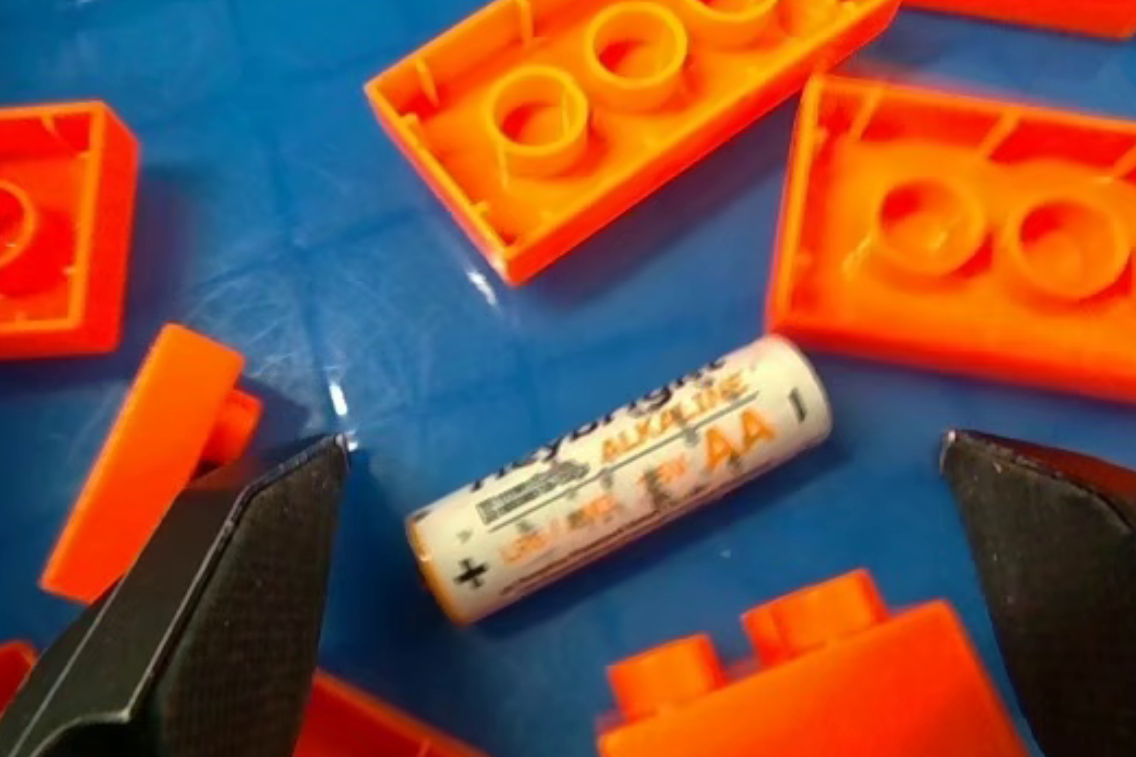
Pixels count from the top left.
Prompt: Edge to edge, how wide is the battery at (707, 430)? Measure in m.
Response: About 0.014 m

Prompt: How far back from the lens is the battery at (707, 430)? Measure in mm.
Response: About 98 mm

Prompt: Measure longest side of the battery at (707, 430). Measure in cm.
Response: About 5.0 cm

